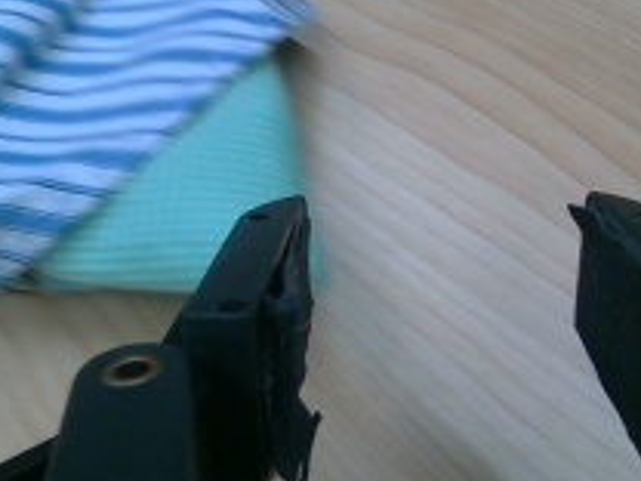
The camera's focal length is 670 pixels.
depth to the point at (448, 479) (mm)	133
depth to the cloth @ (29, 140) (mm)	171
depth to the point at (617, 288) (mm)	83
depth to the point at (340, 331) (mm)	152
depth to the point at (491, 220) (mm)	164
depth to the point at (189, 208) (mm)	155
